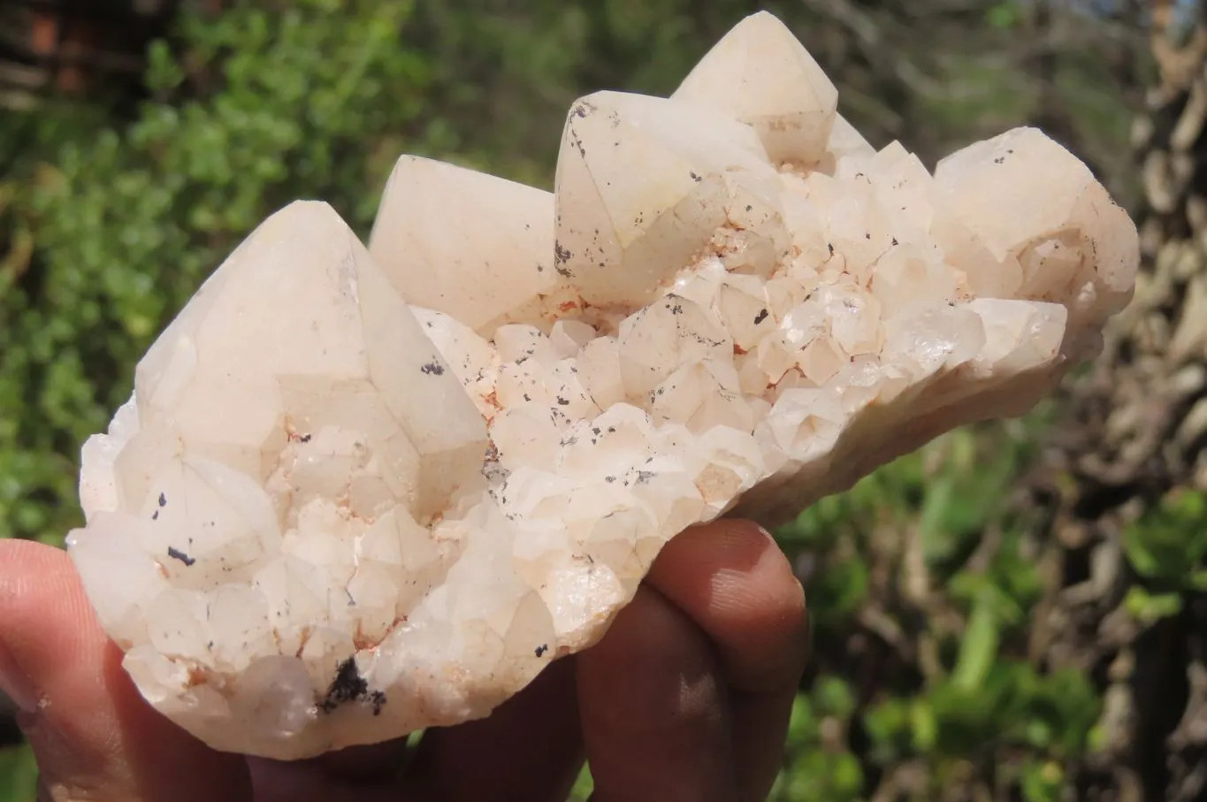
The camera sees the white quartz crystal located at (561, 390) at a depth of 0.189 meters.
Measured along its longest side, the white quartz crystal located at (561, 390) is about 0.124 meters.
